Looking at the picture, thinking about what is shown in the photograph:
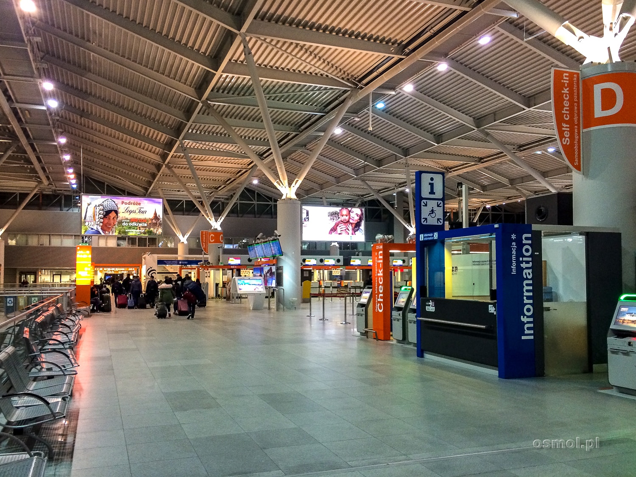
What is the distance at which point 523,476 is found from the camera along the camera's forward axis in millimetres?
3910

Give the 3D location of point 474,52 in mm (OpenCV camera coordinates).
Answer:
(4986, -5926, 17312)

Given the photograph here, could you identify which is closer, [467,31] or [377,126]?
[467,31]

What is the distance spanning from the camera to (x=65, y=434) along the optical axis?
4.95 meters

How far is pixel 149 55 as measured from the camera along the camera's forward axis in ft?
58.4

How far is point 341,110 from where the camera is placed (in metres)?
20.0

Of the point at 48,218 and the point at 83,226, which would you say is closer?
the point at 83,226

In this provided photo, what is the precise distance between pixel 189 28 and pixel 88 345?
30.8ft

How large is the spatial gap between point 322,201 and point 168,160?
1941cm

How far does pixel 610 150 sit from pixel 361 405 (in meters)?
5.64

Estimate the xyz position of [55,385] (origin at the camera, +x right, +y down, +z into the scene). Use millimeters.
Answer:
(-2608, 1457, 5387)

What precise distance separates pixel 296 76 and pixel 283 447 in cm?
1534

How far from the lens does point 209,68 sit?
17.0 m

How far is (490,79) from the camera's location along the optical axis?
19125 mm

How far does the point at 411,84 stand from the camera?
1983cm

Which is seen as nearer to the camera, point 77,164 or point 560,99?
point 560,99

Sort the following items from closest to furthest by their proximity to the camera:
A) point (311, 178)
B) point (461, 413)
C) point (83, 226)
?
point (461, 413) < point (83, 226) < point (311, 178)

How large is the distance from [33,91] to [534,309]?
18.4 m

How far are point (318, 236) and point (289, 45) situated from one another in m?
25.1

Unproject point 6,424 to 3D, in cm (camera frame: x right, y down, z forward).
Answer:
(-217, 130, 378)

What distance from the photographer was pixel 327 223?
1614 inches

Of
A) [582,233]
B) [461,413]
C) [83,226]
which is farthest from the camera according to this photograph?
[83,226]

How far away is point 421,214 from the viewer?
32.7ft
